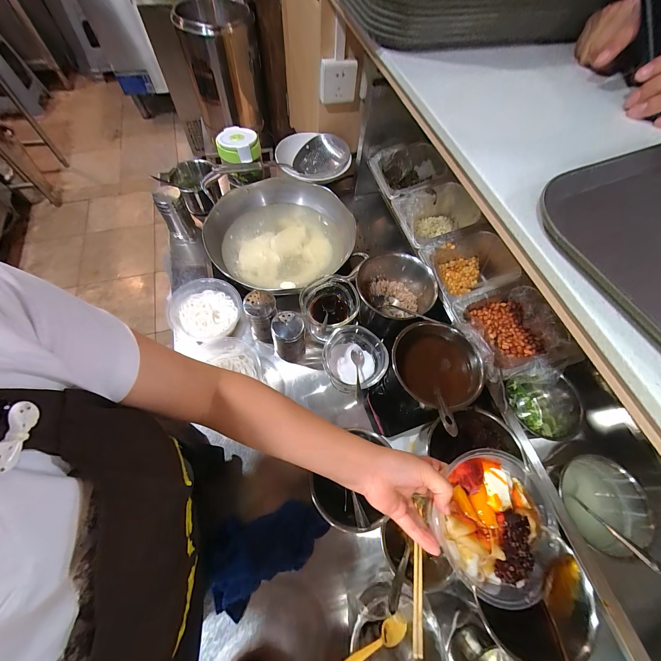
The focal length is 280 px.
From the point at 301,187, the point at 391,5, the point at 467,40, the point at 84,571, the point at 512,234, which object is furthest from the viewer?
the point at 301,187

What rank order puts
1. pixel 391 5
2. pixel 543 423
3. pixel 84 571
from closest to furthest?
pixel 84 571 < pixel 391 5 < pixel 543 423

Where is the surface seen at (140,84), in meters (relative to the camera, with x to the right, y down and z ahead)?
(-1.256, -1.624, 1.869)

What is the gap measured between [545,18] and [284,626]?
1.020 metres

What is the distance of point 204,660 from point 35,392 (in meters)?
0.481

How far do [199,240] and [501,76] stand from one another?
0.702 m

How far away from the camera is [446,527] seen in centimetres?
30.7

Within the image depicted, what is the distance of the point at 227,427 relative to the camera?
0.327 m

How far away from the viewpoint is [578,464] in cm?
48.2

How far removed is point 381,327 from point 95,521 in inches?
20.15

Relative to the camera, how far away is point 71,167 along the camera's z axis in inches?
75.96

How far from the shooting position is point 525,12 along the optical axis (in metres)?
0.432

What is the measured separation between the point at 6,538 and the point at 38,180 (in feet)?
8.004

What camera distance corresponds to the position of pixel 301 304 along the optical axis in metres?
0.563

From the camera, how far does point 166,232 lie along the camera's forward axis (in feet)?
5.775

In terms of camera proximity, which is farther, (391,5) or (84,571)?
(391,5)

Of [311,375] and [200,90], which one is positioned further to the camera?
[200,90]

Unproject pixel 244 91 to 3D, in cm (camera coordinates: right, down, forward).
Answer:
(-43.2, -119.4, 141.7)

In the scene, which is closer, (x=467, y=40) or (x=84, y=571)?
(x=84, y=571)

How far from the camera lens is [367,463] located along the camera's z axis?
0.306 metres

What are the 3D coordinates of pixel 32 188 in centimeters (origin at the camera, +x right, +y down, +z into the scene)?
(-178.9, -85.2, 170.3)

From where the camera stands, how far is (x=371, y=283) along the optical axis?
655 millimetres

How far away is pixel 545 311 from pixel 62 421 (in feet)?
2.199
